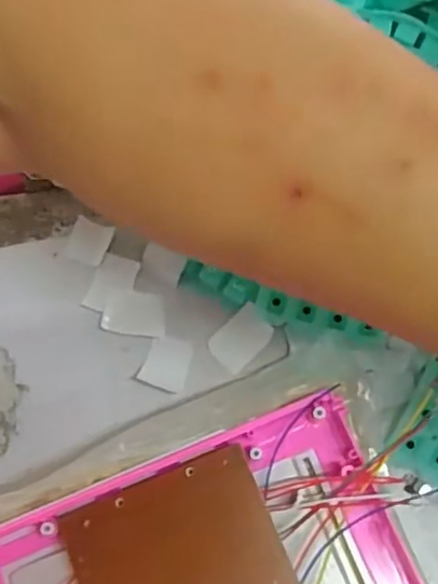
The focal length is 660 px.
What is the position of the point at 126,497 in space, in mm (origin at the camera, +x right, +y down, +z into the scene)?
(-34, 77, 243)

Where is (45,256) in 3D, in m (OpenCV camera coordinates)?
(-0.082, -0.016, 0.316)

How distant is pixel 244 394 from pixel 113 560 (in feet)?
0.257

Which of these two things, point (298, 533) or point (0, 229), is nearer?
point (298, 533)

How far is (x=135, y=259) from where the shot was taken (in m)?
0.309

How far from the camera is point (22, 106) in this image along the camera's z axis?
0.543 feet

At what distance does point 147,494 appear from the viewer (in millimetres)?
243

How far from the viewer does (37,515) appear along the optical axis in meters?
0.240

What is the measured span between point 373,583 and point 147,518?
0.088 meters

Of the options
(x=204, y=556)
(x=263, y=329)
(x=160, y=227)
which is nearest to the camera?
(x=160, y=227)

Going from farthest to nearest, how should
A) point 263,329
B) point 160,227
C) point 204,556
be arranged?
point 263,329 > point 204,556 > point 160,227

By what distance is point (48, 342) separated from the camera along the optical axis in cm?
30.3

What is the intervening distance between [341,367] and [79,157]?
0.141m

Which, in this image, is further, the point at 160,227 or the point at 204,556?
the point at 204,556

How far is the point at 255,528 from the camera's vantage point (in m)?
0.238

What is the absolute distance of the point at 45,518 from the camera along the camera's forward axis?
0.789 ft

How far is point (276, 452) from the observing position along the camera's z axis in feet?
0.827

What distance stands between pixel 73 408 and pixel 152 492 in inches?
2.71

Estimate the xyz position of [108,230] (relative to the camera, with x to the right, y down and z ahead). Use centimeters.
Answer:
(-5.2, -2.8, 31.5)

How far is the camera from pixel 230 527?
0.239 m

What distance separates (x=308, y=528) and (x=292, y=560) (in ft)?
0.041

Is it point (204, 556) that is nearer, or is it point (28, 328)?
point (204, 556)

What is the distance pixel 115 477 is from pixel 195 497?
31 millimetres
